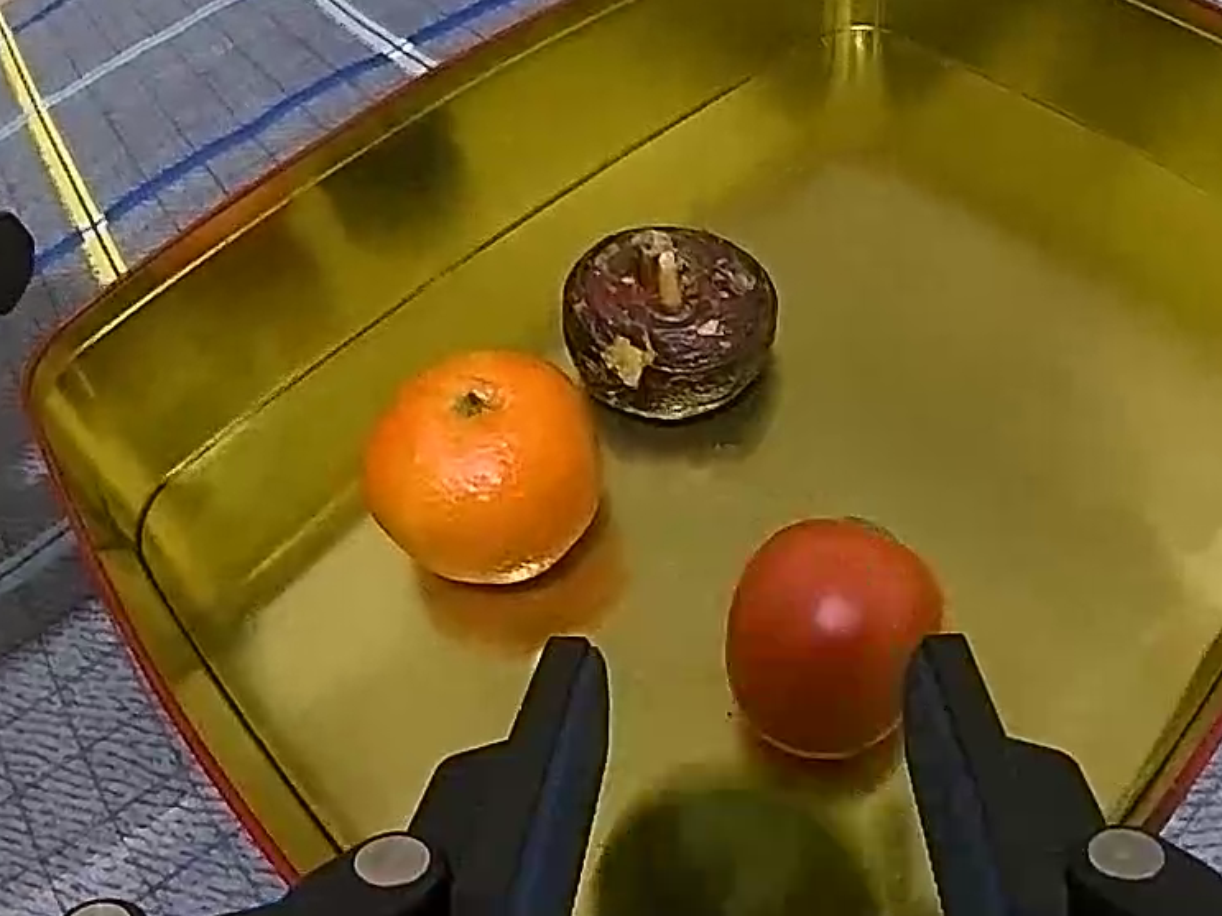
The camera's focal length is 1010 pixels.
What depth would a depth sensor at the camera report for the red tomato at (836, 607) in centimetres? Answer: 13.4 centimeters
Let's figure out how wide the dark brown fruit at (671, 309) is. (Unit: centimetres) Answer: 3.9 centimeters
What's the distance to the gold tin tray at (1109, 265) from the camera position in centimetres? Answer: 21.6 centimeters
